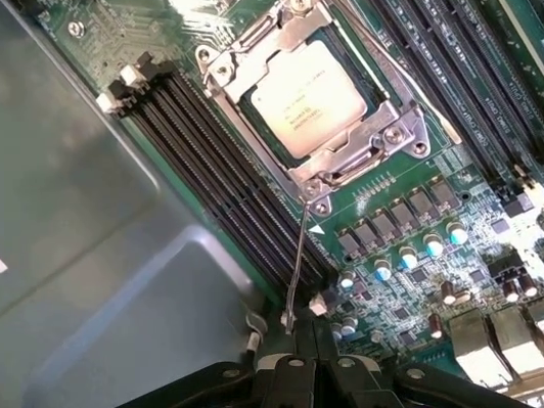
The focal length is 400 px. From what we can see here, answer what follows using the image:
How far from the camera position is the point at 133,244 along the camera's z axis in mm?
188

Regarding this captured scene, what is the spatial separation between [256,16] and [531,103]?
0.403ft

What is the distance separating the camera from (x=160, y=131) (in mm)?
216

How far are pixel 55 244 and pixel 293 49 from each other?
0.127 metres

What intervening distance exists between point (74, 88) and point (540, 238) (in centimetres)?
24.5

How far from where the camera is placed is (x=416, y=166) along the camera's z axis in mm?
188

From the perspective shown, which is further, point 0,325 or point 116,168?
point 116,168

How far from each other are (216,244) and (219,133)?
0.068 m

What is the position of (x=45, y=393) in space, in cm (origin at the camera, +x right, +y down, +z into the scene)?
(-6.9, 5.8, 12.3)

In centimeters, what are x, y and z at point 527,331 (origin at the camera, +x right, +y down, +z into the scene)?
(12.0, 6.0, 18.4)

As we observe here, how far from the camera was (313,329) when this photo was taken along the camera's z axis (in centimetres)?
13.5

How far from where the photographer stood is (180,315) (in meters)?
0.189

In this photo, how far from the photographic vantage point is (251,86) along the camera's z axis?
0.187 m

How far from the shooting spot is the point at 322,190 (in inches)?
7.89

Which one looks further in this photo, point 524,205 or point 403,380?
point 524,205

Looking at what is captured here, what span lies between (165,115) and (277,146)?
6.2 centimetres

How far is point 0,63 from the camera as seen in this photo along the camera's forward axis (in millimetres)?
183

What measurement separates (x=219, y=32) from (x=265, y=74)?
0.031 meters

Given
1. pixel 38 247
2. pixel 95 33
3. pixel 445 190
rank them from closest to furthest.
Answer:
pixel 38 247
pixel 445 190
pixel 95 33

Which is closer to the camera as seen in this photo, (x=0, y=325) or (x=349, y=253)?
(x=0, y=325)

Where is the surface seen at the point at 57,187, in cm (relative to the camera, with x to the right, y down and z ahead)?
(-9.1, -0.7, 17.3)

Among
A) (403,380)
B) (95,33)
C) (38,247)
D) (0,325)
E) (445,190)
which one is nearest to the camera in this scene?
(403,380)

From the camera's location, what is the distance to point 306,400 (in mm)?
85
